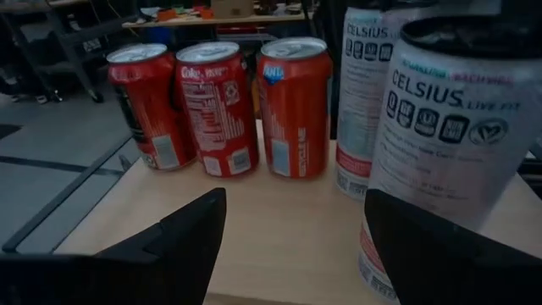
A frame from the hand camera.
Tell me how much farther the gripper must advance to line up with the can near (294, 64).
~12.2 cm
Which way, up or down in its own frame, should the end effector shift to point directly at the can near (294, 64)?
up
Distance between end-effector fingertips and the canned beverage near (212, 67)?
~15.1 cm
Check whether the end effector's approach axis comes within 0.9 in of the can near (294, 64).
nope
